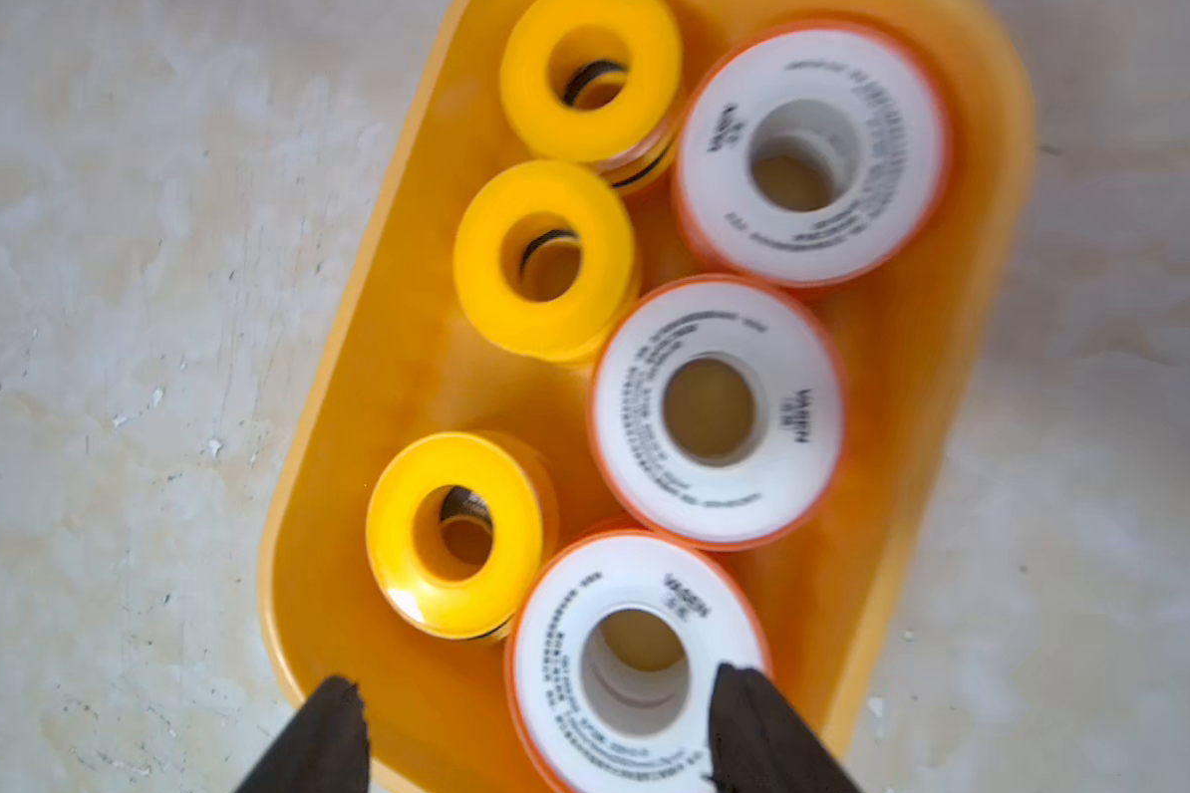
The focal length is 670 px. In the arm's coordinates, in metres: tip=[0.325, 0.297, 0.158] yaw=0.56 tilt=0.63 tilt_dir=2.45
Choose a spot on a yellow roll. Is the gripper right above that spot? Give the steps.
Yellow roll: pixel (459, 521)
Going straight down, the gripper lands at: (623, 569)
Error right in the picture ~ -0.059 m
Error up in the picture ~ 0.008 m
Picture right, in the arm's axes = (cos(yaw), sin(yaw)) = (cos(0.56), sin(0.56)) = (0.847, 0.531)
Picture up, in the arm's axes = (-sin(yaw), cos(yaw)) = (-0.531, 0.847)
Move = error right * picture right + error up * picture up = -0.059 * (0.847, 0.531) + 0.008 * (-0.531, 0.847) = (-0.054, -0.025) m
Goal = tip + move = (0.325, 0.297) + (-0.054, -0.025) = (0.271, 0.272) m
Length of the move = sqrt((-0.054)**2 + (-0.025)**2) = 0.060 m
Lined up (within 0.02 m)? 0.060 >= 0.02, so no
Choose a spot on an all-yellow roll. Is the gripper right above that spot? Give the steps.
All-yellow roll: pixel (539, 210)
Going straight down, the gripper lands at: (623, 569)
Error right in the picture ~ -0.026 m
Error up in the picture ~ 0.101 m
Picture right, in the arm's axes = (cos(yaw), sin(yaw)) = (cos(0.56), sin(0.56)) = (0.847, 0.531)
Picture up, in the arm's axes = (-sin(yaw), cos(yaw)) = (-0.531, 0.847)
Move = error right * picture right + error up * picture up = -0.026 * (0.847, 0.531) + 0.101 * (-0.531, 0.847) = (-0.076, 0.072) m
Goal = tip + move = (0.325, 0.297) + (-0.076, 0.072) = (0.249, 0.369) m
Length of the move = sqrt((-0.076)**2 + 0.072**2) = 0.105 m
Lined up (within 0.02 m)? 0.105 >= 0.02, so no
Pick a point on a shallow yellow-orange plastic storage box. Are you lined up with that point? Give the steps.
Shallow yellow-orange plastic storage box: pixel (414, 377)
Going straight down, the gripper lands at: (623, 569)
Error right in the picture ~ -0.078 m
Error up in the picture ~ 0.053 m
Picture right, in the arm's axes = (cos(yaw), sin(yaw)) = (cos(0.56), sin(0.56)) = (0.847, 0.531)
Picture up, in the arm's axes = (-sin(yaw), cos(yaw)) = (-0.531, 0.847)
Move = error right * picture right + error up * picture up = -0.078 * (0.847, 0.531) + 0.053 * (-0.531, 0.847) = (-0.094, 0.003) m
Goal = tip + move = (0.325, 0.297) + (-0.094, 0.003) = (0.231, 0.300) m
Length of the move = sqrt((-0.094)**2 + 0.003**2) = 0.094 m
Lined up (within 0.02 m)? 0.094 >= 0.02, so no
